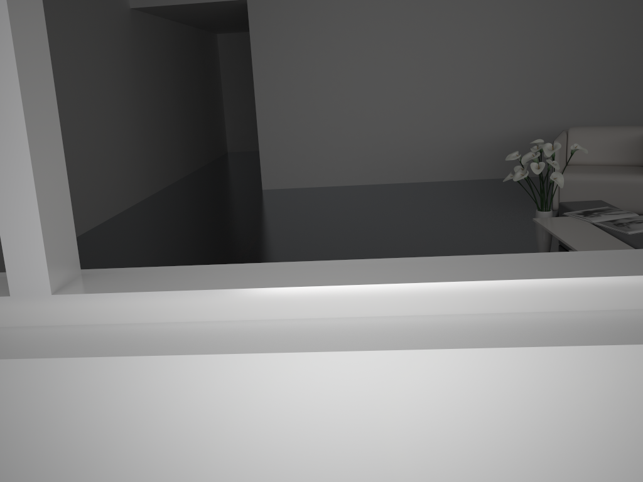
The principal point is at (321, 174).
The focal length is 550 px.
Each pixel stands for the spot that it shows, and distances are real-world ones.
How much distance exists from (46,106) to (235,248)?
3.47 metres

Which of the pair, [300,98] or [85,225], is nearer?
[85,225]

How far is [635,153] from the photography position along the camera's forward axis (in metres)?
4.87

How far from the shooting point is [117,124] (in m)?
6.06

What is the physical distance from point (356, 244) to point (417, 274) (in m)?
3.36

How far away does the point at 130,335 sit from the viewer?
3.17 feet

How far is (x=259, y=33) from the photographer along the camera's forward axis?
6.49m

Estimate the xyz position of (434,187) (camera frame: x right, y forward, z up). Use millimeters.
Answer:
(1293, 6308, -144)

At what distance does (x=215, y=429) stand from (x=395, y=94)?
547 cm

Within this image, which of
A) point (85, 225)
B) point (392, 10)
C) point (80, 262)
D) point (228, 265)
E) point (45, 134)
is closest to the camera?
point (45, 134)

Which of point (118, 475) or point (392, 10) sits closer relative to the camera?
point (118, 475)

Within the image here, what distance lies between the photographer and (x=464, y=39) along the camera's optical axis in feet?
20.8

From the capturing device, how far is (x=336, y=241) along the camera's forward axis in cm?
444

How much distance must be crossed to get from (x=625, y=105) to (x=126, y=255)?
558cm

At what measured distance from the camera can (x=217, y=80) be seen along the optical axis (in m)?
10.3

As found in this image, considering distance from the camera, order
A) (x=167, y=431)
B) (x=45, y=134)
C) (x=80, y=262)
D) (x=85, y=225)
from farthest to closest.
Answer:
(x=85, y=225), (x=80, y=262), (x=167, y=431), (x=45, y=134)

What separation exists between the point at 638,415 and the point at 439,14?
558 centimetres

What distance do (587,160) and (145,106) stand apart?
16.4ft

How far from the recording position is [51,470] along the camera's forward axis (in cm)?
145

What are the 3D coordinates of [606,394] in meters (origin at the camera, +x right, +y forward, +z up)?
(0.67, 1.31, -0.52)

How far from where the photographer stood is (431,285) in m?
0.96

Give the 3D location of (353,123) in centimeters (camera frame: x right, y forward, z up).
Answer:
(38, 659, 61)

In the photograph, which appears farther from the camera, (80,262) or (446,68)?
(446,68)
